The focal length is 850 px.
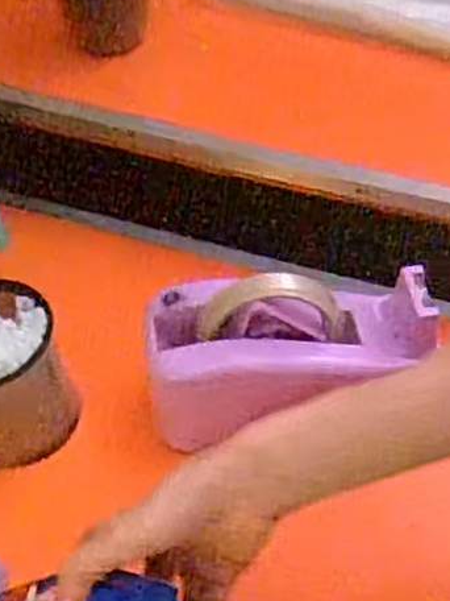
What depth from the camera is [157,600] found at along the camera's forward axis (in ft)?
1.385

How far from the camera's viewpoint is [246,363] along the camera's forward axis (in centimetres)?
52.9

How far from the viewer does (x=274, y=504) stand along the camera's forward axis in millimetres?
407

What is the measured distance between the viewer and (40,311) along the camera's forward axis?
0.553 meters

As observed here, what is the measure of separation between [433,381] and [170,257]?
337 mm

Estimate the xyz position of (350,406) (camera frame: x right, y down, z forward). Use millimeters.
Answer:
(61, 52, 407)

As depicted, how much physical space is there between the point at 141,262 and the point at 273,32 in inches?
8.84

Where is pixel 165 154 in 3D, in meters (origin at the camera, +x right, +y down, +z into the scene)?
(-0.044, -0.109, 0.656)

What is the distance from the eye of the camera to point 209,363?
1.734 feet

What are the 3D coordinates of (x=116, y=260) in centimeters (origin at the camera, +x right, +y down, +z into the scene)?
(-8.8, -3.2, 70.8)

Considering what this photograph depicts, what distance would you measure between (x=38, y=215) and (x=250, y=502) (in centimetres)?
39.8

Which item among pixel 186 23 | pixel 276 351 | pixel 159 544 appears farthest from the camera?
pixel 186 23

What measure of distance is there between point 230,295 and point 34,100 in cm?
27.1

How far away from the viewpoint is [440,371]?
0.404 meters

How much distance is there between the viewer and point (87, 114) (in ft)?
2.235

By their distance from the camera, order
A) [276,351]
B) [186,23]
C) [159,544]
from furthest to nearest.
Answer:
[186,23], [276,351], [159,544]

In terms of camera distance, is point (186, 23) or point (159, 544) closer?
point (159, 544)

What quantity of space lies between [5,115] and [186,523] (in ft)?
1.359

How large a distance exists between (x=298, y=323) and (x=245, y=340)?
1.38 inches

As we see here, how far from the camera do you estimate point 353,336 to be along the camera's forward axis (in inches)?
21.87

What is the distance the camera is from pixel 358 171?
608 millimetres

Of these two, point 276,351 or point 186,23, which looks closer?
point 276,351
